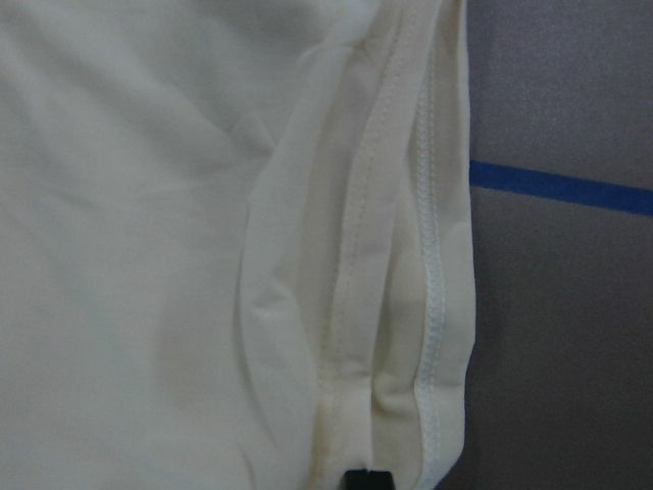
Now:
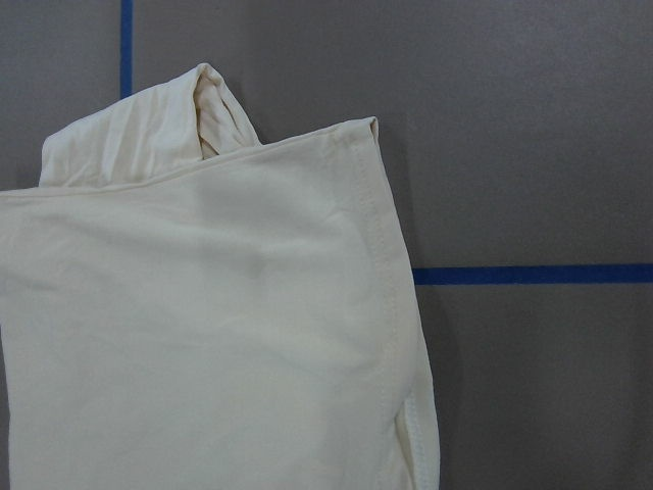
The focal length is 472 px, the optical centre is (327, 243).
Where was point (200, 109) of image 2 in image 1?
out of view
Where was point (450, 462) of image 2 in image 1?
[476, 457]
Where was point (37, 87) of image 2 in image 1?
out of view
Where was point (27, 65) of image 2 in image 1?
out of view
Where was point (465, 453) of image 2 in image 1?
[502, 447]
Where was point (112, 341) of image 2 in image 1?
out of view
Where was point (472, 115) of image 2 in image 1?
out of view
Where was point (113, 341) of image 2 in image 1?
out of view
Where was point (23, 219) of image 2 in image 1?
out of view
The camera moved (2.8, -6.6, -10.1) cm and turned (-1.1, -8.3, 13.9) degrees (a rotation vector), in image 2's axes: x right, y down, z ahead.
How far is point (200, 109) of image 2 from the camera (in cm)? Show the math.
In image 1: out of view, so can't triangulate
Depth ≈ 31.4 cm
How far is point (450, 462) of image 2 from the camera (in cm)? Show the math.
In image 1: (476, 457)
Lens distortion: small
Corrected for the turn = (476, 457) rotated by (1.1, 8.3, -13.9) degrees = (603, 407)
Parallax in x = 603 - 450 = 153 px
Pixels from centre = 603 - 327 = 276 px
Depth = (focal length × move right - pixels from centre × move ahead) / parallax = (472 × 2.8 - 276 × (-10.1)) / 153 = (1321.6 - (-2787.6)) / 153 = 4109.2 / 153 = 26.9 cm
